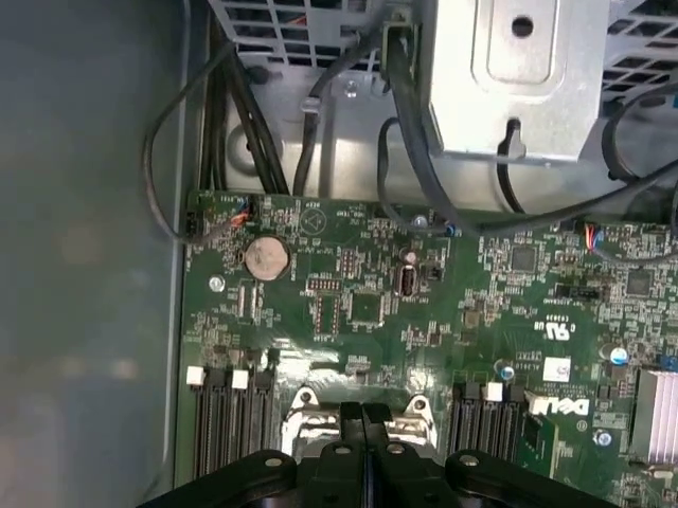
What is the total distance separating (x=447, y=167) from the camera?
0.705ft

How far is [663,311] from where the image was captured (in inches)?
8.12

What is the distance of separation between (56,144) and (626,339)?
24.9 centimetres

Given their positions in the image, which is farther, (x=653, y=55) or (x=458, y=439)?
(x=458, y=439)

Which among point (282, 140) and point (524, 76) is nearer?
point (524, 76)

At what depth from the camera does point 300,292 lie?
20.5 cm

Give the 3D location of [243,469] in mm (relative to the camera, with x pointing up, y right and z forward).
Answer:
(-51, -23, 101)

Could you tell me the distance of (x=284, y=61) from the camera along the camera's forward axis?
0.653ft

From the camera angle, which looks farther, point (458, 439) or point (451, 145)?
point (458, 439)

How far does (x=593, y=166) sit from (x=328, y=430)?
189 millimetres

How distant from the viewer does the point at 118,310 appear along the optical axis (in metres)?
0.149

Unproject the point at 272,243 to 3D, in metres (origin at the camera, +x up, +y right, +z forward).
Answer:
(0.008, -0.030, 0.197)

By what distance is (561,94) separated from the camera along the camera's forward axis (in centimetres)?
11.8

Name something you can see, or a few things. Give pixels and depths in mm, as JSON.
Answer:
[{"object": "motherboard", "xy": [360, 307], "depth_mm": 205}]

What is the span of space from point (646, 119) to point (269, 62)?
0.639ft

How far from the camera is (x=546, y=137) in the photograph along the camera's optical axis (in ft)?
0.390

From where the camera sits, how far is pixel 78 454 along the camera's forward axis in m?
0.130

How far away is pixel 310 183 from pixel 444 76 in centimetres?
10.9
